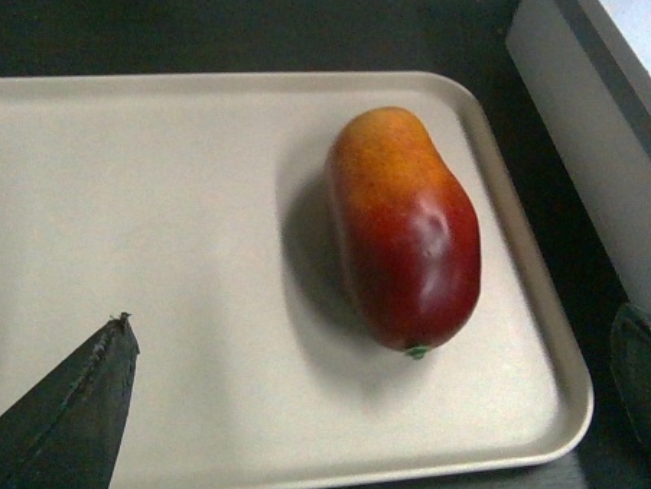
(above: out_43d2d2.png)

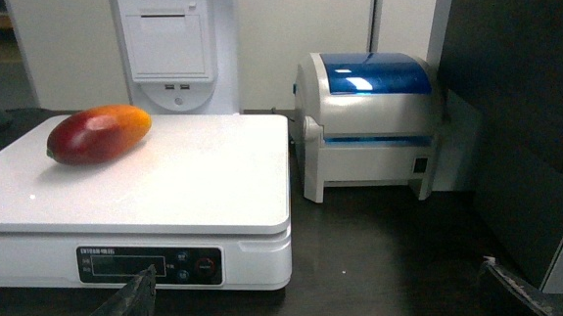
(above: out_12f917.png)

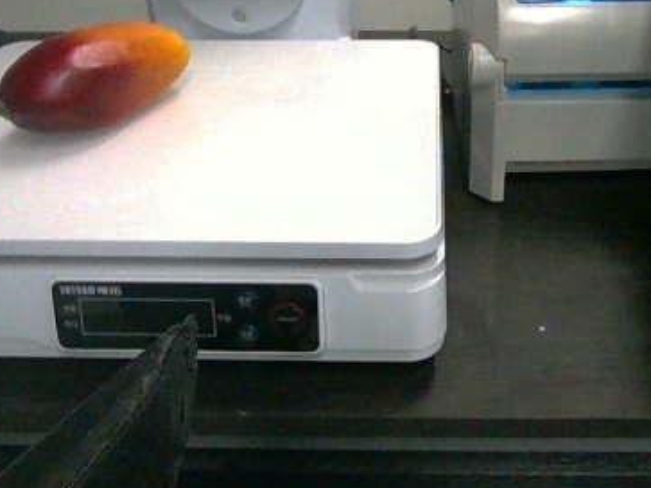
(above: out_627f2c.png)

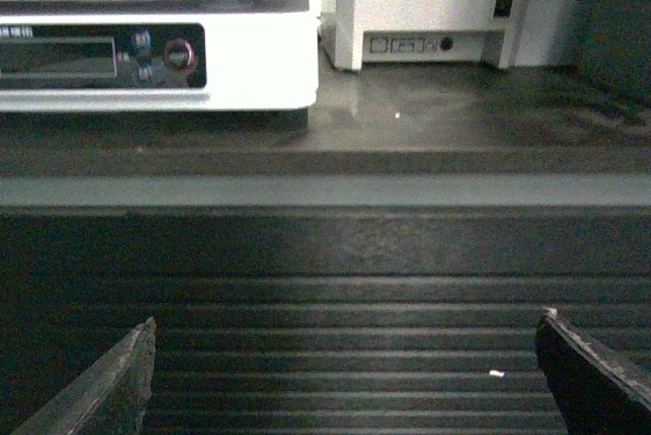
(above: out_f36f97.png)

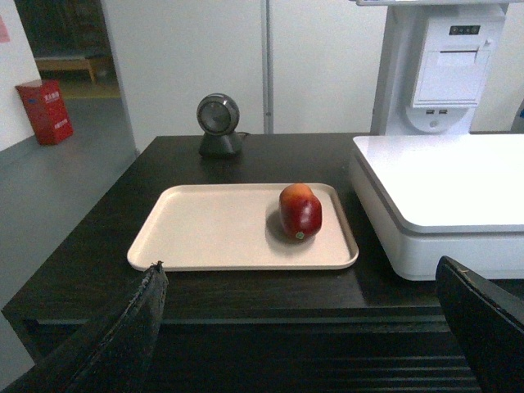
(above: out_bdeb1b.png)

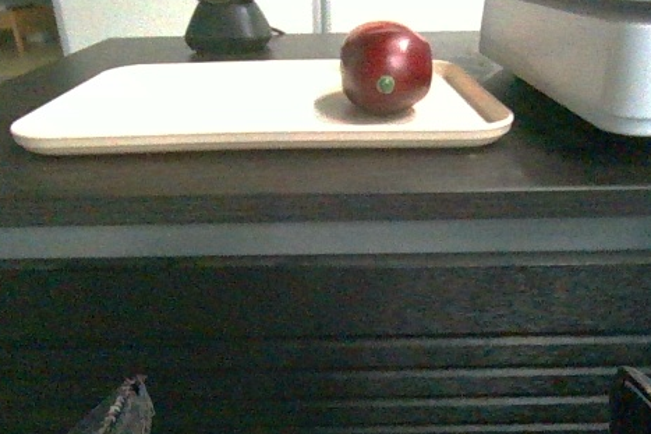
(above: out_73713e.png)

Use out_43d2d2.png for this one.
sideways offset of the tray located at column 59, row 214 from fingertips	13.2 cm to the left
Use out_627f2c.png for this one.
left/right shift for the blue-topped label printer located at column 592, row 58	10.4 cm to the right
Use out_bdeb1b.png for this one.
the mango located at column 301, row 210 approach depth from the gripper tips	29.9 cm
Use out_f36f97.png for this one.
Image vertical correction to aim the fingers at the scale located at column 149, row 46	up
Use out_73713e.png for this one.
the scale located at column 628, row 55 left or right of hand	right
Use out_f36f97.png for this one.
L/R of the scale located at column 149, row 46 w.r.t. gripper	left
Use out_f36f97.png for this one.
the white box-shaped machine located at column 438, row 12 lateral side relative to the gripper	right
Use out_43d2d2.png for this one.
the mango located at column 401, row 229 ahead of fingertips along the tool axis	11.2 cm
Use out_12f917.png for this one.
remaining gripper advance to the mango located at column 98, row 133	30.8 cm
